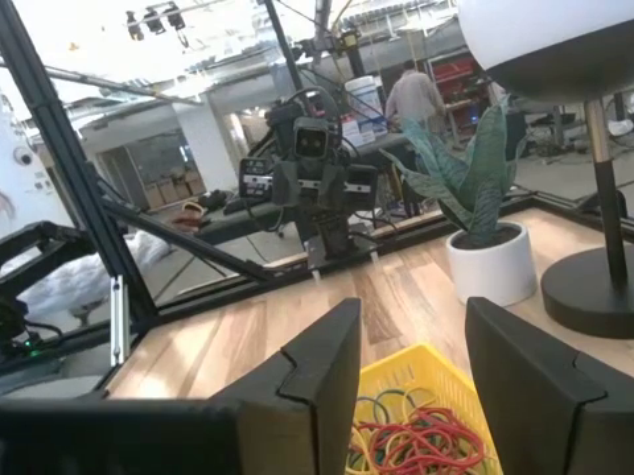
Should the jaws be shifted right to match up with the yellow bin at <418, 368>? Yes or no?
Yes.
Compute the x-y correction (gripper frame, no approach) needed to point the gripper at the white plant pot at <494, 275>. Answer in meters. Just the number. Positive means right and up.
0.123, -0.149
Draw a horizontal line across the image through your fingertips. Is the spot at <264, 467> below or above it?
Below.
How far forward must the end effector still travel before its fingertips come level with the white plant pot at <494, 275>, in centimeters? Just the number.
34.3
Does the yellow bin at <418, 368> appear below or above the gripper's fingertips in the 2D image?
Below.
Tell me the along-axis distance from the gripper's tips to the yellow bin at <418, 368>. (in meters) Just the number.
0.201
